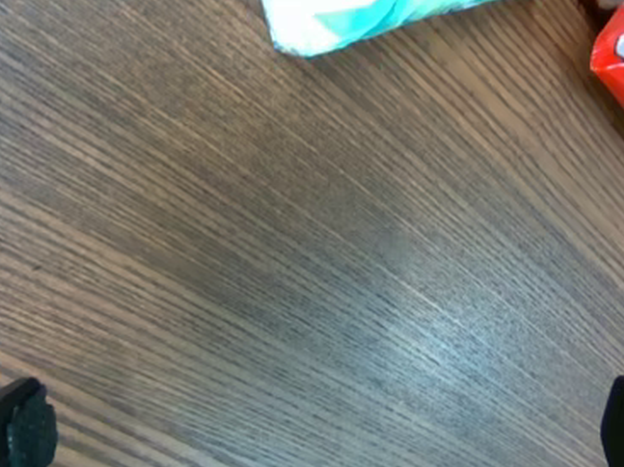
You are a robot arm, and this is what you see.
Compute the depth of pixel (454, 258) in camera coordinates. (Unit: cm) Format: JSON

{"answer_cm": 17.3}

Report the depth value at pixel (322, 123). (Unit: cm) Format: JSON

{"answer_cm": 14.5}

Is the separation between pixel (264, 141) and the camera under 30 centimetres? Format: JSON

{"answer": true}

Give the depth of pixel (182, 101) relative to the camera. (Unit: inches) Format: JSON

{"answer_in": 5.2}

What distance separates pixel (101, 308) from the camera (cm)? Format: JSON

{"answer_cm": 14.1}

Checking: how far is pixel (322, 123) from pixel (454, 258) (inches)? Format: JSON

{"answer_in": 2.5}

